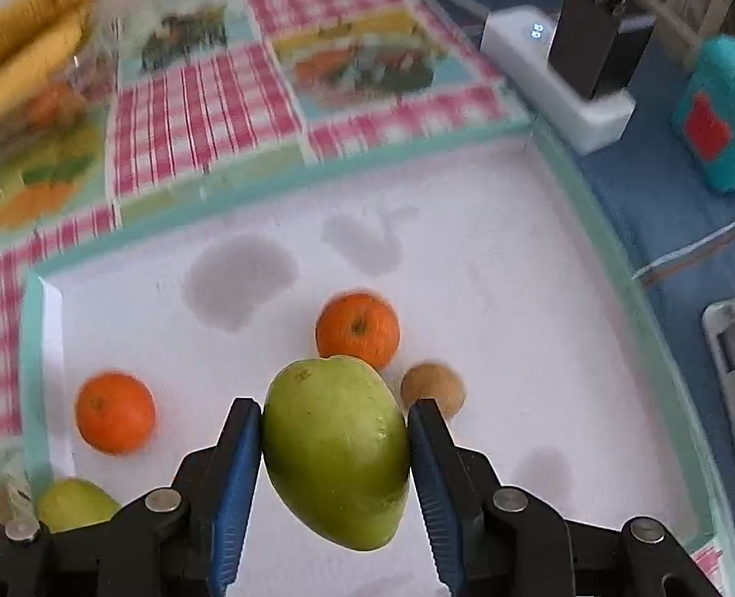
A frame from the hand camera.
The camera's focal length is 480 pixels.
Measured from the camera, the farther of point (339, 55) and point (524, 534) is point (339, 55).
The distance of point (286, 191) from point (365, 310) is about 3.2 inches.
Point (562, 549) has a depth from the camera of 2.6 inches.
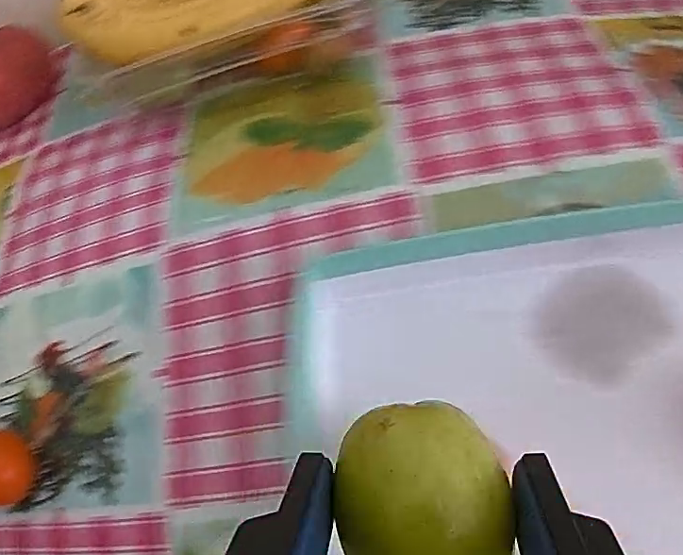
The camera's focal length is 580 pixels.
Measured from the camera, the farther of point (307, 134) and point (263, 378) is point (307, 134).
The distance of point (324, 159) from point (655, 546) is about 8.9 inches.
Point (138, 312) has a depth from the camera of 10.7 inches.
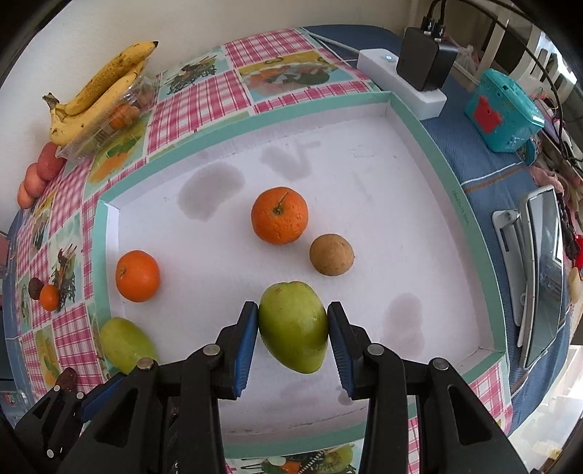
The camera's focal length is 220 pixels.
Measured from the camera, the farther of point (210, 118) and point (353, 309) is point (210, 118).
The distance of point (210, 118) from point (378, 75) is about 7.7 inches.
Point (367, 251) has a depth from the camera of 5.8 inches.
